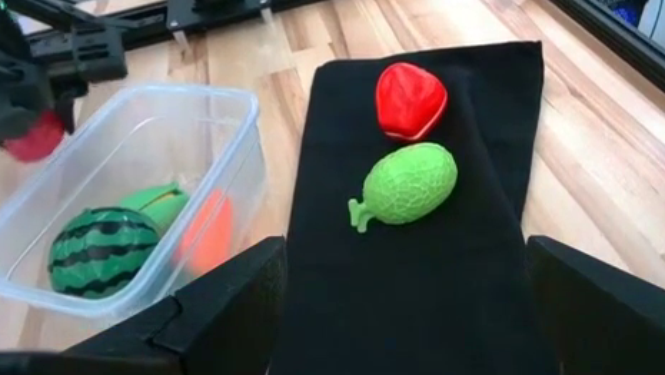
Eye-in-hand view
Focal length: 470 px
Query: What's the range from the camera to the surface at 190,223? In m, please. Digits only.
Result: 0.265
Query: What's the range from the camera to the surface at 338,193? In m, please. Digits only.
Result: 0.353
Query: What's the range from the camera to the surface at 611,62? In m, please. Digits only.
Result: 0.407
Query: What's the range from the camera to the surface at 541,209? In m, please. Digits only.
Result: 0.316
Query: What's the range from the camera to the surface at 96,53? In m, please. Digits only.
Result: 0.369
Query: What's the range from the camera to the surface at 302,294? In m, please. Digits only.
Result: 0.301
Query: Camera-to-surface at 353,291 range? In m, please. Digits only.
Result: 0.295
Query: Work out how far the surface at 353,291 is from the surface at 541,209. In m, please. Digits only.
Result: 0.143
